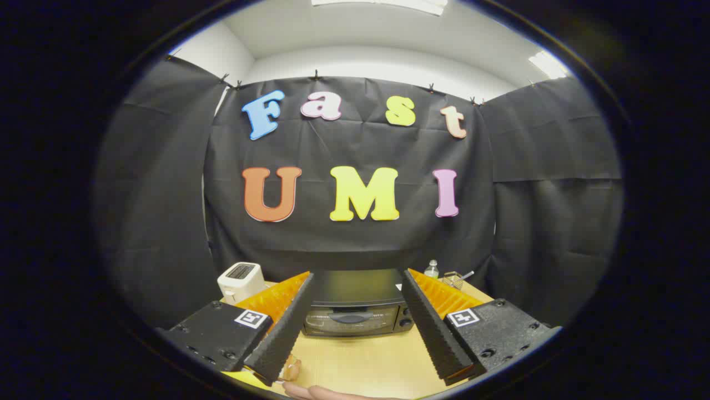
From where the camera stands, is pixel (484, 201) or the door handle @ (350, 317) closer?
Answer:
Looks like the door handle @ (350, 317).
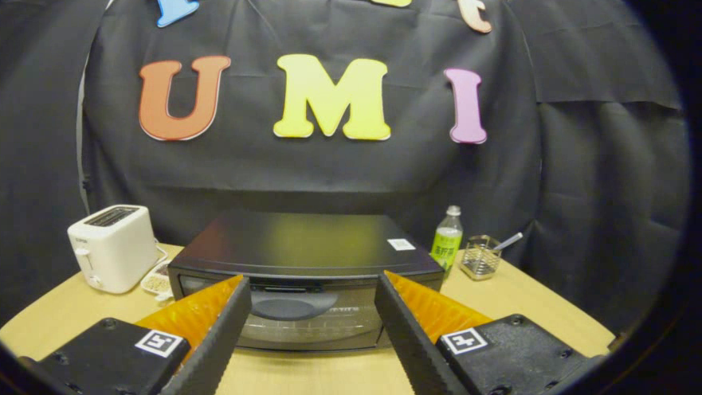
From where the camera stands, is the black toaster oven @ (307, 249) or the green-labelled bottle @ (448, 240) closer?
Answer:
Looks like the black toaster oven.
